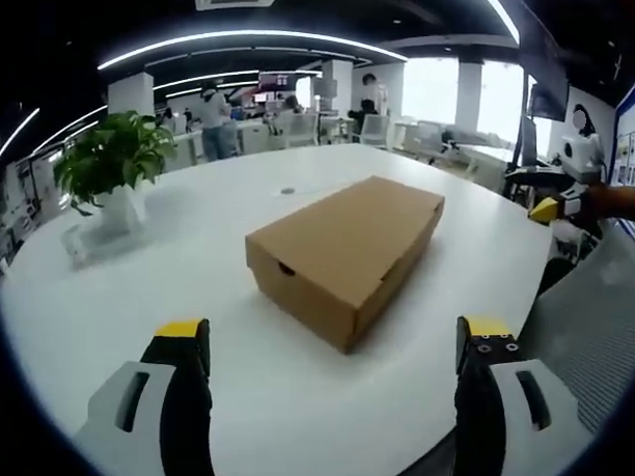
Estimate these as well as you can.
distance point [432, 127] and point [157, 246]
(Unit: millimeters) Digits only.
4133

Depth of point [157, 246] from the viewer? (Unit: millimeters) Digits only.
378

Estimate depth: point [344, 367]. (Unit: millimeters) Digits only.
203

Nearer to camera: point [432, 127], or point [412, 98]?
point [432, 127]

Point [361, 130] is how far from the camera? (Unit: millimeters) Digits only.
3106

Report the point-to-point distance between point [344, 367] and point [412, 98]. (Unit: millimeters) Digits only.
6190

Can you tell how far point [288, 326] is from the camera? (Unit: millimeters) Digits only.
250

